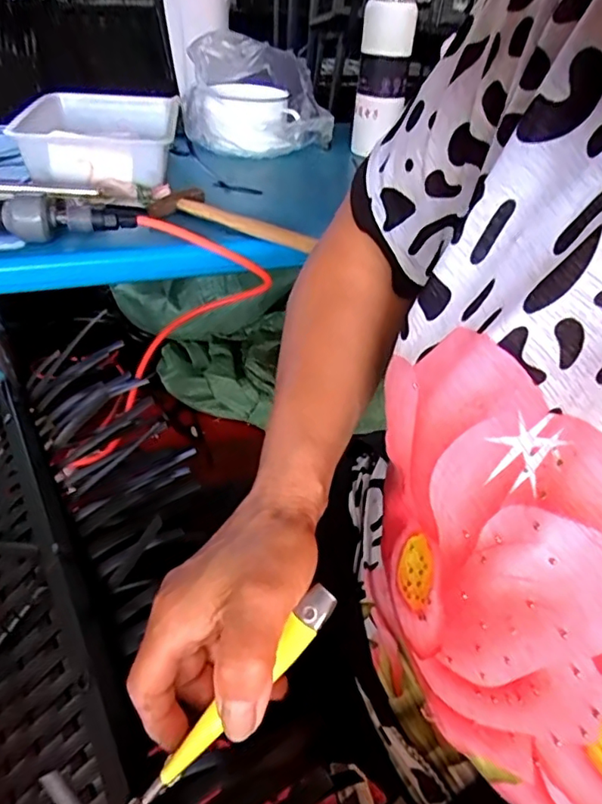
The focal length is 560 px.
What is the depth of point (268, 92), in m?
0.87
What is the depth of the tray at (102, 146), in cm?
82.2
